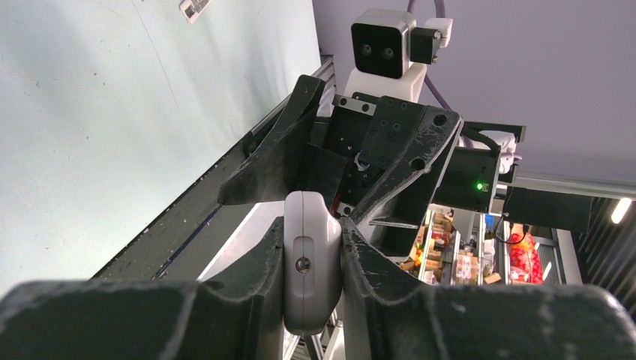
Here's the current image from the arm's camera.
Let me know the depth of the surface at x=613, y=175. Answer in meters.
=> about 0.720m
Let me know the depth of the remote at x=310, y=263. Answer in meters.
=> about 0.104m
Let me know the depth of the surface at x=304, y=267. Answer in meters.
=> about 0.104m
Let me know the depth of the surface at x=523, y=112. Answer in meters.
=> about 0.705m
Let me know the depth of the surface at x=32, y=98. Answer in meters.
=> about 0.262m
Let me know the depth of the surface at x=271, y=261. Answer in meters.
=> about 0.092m
